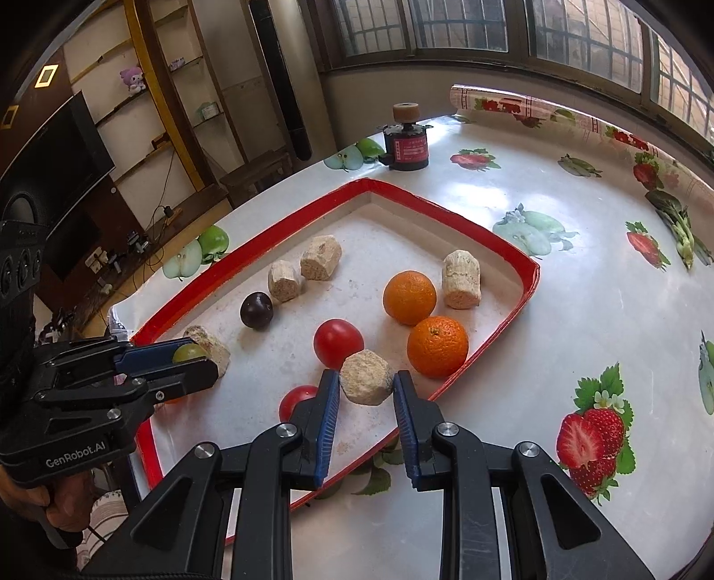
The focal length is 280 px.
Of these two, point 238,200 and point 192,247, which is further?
point 238,200

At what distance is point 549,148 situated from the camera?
346mm

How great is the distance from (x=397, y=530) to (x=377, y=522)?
0.012m

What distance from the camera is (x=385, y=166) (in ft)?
1.155

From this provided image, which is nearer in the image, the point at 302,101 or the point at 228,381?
the point at 228,381

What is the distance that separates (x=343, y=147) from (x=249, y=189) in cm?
96.6

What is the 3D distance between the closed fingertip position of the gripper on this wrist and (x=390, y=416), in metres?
0.037

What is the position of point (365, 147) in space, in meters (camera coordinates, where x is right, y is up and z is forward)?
(0.002, 0.235, 0.357)

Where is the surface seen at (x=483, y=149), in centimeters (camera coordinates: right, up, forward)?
(19.0, 25.1, 35.5)

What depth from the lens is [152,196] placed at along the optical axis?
1.394 meters

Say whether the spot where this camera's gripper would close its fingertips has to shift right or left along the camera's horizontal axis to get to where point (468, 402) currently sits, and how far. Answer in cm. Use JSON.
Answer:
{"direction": "right", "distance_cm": 6.1}

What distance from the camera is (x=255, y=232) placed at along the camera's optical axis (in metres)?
0.295

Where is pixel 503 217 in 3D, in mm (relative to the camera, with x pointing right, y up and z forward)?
(142, 92, 244)

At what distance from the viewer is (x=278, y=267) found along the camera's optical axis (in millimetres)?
211

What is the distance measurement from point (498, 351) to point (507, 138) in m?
0.433

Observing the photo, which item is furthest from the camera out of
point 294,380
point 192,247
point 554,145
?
point 554,145

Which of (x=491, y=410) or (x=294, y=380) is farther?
(x=294, y=380)

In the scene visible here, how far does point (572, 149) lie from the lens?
33.0 cm

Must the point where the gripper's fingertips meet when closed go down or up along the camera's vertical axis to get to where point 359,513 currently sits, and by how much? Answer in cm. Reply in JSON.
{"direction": "down", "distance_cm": 7.6}

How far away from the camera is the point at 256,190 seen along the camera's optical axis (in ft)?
4.638

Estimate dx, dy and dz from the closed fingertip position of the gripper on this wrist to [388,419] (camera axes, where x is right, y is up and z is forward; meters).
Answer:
(0.013, -0.028, 0.020)

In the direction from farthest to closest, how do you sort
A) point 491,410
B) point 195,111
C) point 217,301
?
point 195,111 > point 217,301 > point 491,410

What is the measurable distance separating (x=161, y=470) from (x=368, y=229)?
0.272 meters

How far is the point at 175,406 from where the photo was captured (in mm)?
173

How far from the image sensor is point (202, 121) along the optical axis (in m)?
1.290

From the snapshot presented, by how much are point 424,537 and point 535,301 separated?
0.578 feet

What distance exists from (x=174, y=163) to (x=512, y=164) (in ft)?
6.659
